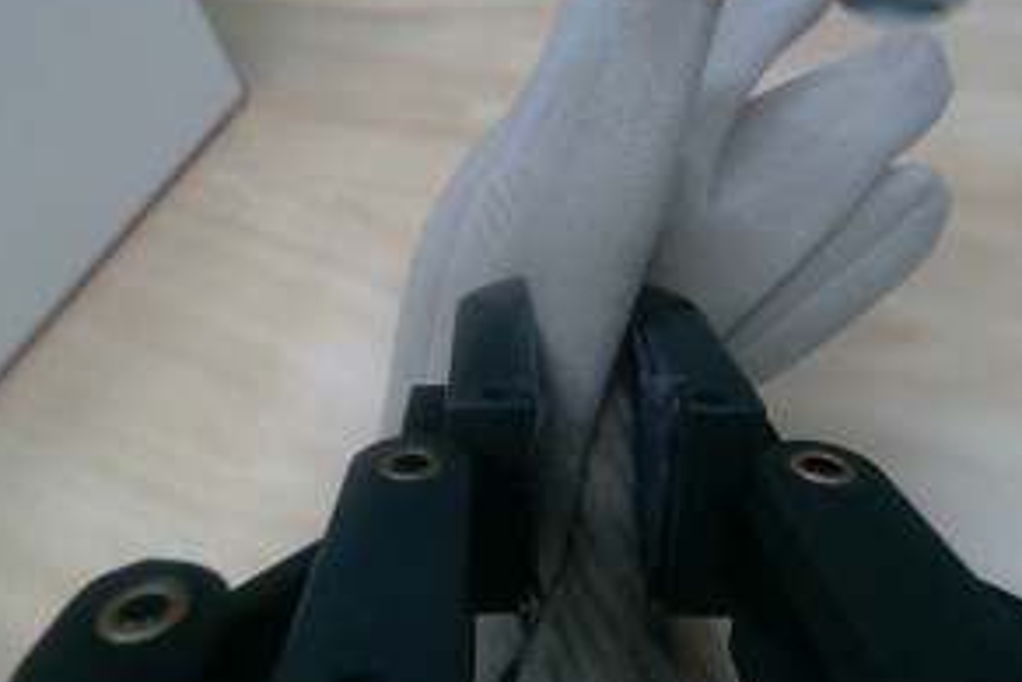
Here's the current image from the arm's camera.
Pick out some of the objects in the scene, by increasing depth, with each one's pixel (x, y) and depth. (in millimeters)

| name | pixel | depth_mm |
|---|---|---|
| round metal object | [145, 610] | 70 |
| round metal object | [817, 466] | 85 |
| round metal object | [407, 463] | 86 |

